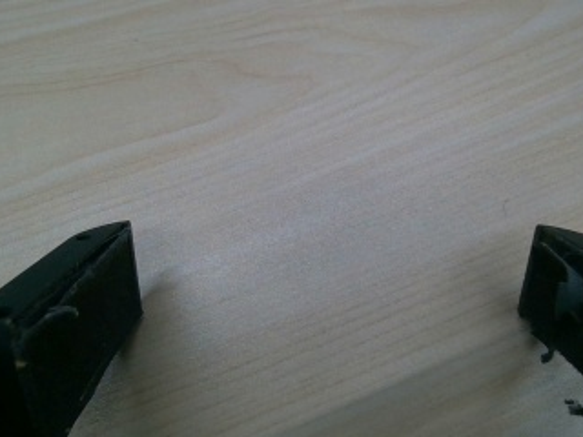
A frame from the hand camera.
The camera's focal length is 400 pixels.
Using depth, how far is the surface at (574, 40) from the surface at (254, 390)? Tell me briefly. About 0.159 m apart.
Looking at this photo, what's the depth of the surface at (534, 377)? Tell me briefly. Looks like 0.094 m.
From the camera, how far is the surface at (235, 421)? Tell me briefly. Maybe 0.090 m.
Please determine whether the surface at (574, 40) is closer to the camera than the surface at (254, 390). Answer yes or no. No.
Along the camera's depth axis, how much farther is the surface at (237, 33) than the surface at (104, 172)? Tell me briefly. By about 0.025 m.
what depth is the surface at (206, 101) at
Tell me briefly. The surface at (206, 101) sits about 0.131 m away.
